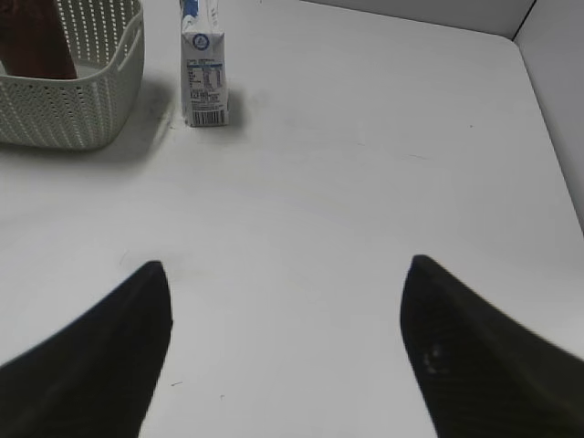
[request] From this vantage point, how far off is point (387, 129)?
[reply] It's roughly 472 mm from the lens.
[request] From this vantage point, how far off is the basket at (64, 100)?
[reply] It's roughly 347 mm from the lens.
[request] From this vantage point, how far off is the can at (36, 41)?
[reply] It's roughly 368 mm from the lens.
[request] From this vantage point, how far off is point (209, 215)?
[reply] It's roughly 381 mm from the lens.
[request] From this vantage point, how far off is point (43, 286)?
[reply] It's roughly 328 mm from the lens.
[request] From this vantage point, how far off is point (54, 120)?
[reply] It's roughly 364 mm from the lens.
